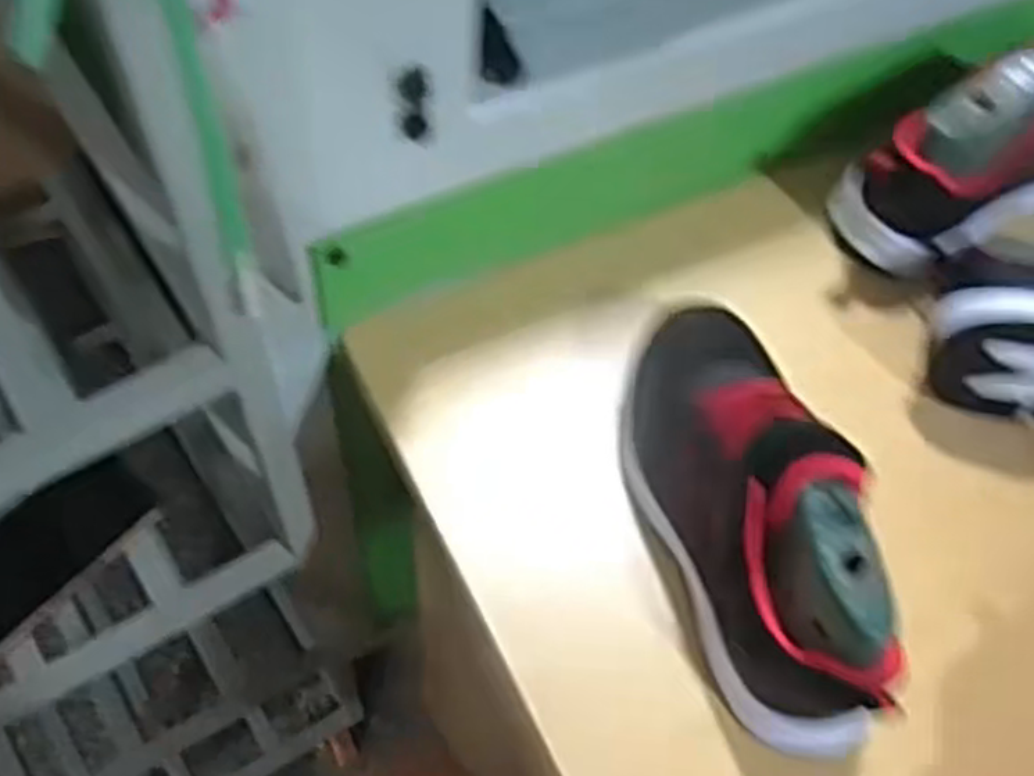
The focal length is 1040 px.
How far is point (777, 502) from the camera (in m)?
0.478
